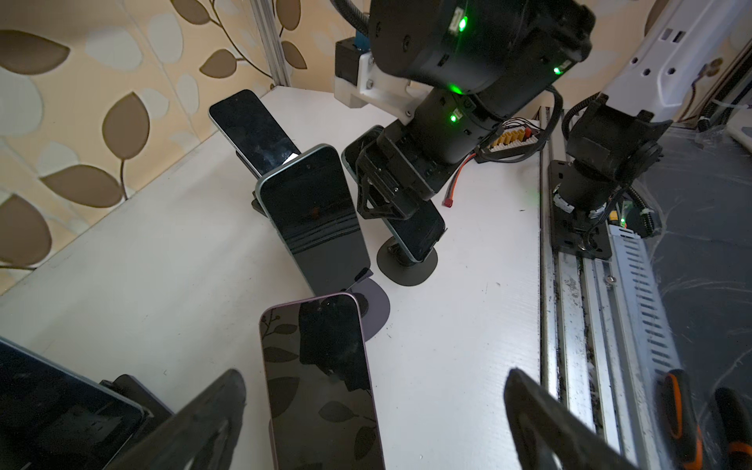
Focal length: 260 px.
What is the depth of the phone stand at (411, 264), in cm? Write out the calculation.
True size ~ 8.0 cm
Opposite edges: (377, 255), (433, 271)
Size in pixels = sqrt((433 - 377)**2 + (271 - 255)**2) = 58 px
Distance from the camera = focal length * true size / size in pixels = 260 * 8.0 / 58 = 35.9 cm
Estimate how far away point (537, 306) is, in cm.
32.1
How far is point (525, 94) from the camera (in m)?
0.167
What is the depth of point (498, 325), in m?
0.309
